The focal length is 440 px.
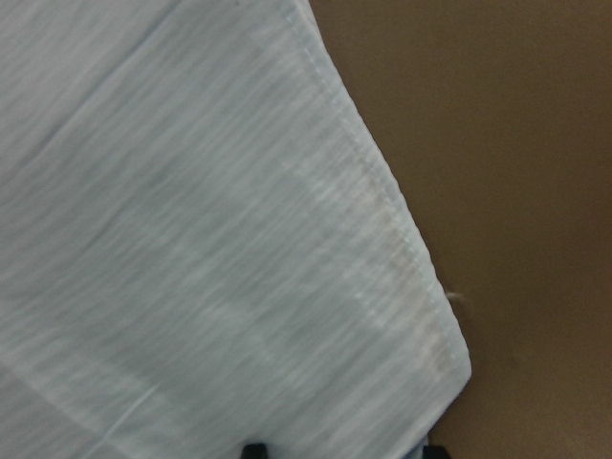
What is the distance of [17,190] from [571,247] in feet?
0.605

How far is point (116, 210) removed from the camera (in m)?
0.143

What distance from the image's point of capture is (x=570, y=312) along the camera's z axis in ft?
0.490

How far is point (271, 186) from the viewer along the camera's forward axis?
5.73 inches

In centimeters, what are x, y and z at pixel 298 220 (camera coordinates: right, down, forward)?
(-0.3, -0.3, 14.5)

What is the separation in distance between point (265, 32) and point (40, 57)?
0.245ft

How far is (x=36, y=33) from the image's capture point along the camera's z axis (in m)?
0.146

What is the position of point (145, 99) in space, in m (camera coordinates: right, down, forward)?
(-0.053, -0.042, 0.146)

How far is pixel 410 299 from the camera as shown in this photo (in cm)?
14.7

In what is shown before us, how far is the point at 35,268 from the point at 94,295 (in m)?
0.020

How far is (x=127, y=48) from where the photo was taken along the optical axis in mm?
146

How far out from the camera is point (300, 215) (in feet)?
0.477

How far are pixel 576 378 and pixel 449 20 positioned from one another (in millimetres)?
129

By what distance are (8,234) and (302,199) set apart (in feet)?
0.312

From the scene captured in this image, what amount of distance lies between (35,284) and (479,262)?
0.145 metres

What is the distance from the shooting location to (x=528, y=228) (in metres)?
0.150

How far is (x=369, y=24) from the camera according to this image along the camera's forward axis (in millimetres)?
152

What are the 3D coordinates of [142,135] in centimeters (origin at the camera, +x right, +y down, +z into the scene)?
(-5.4, -3.0, 14.5)
